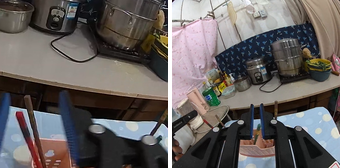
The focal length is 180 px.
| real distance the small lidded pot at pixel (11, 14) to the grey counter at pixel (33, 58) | 21.6 cm. |
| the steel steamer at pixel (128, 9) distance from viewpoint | 66.2 cm. |
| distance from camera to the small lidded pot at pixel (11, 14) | 62.3 cm. |
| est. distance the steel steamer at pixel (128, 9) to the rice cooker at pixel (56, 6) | 30.3 cm. |
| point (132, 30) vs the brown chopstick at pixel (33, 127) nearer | The brown chopstick at pixel (33, 127). |
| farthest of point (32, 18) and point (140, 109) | Point (140, 109). |
